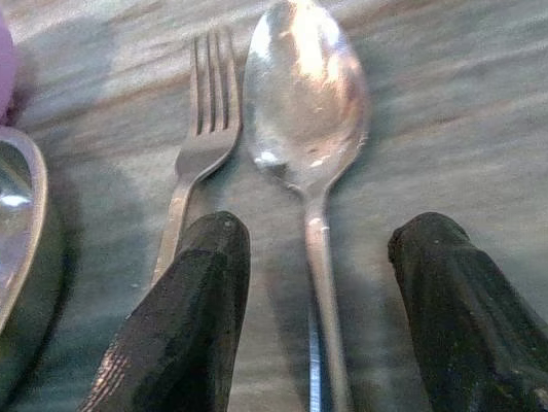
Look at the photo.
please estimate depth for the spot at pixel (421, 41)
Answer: 5.1 in
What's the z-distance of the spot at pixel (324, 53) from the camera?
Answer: 5.0 in
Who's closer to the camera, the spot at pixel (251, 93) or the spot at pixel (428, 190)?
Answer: the spot at pixel (428, 190)
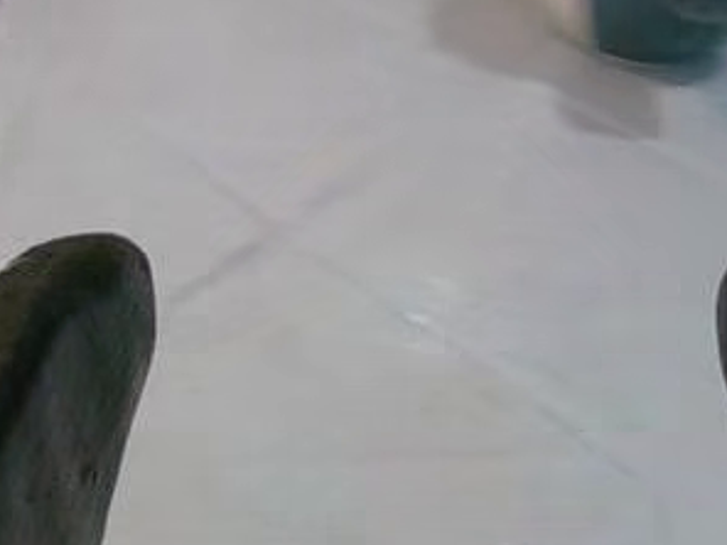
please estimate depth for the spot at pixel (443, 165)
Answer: 10.3 in
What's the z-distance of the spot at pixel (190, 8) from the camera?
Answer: 13.0 in
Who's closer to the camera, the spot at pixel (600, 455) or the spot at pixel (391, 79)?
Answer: the spot at pixel (600, 455)
